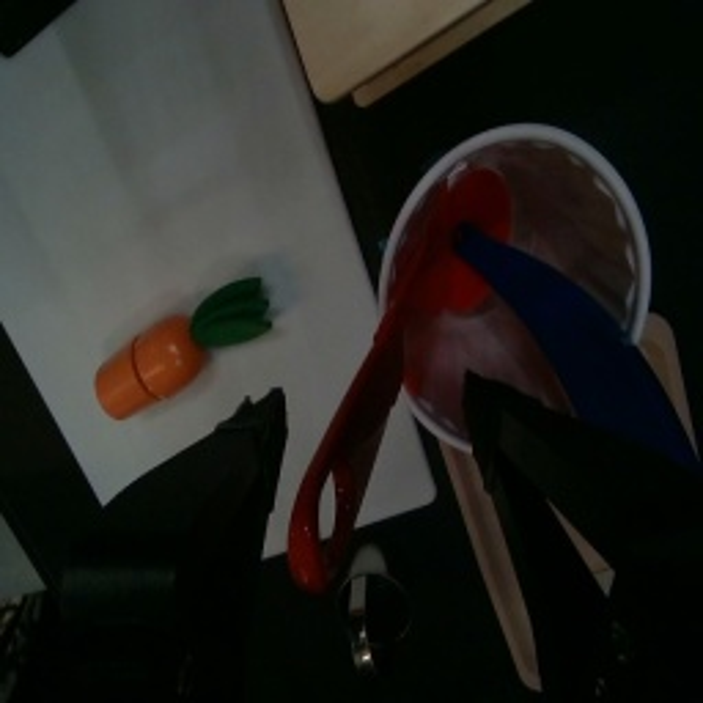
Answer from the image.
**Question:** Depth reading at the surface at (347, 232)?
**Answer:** 288 mm

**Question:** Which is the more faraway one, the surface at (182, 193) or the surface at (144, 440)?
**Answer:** the surface at (144, 440)

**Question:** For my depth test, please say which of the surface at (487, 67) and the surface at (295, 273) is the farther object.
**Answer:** the surface at (295, 273)

